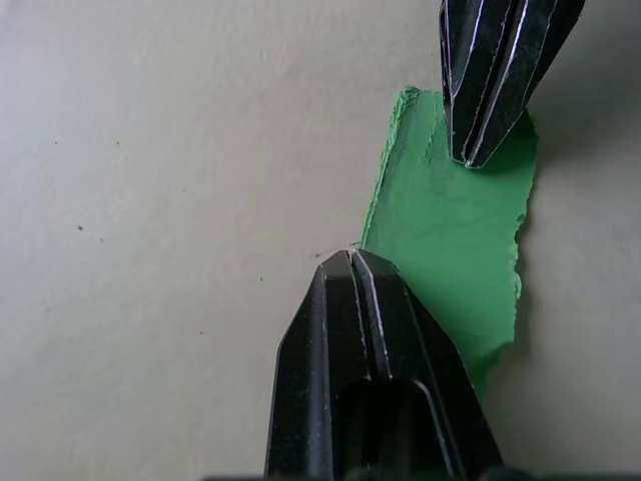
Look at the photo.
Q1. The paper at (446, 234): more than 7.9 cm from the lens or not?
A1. yes

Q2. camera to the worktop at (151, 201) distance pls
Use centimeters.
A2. Approximately 12.1 cm.

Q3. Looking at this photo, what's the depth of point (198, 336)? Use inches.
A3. Depth: 4.0 in.

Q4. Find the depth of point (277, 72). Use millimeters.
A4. Point (277, 72) sits about 135 mm away.

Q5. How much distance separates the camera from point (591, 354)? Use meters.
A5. It's roughly 0.089 m from the lens.

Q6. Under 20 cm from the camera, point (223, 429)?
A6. yes

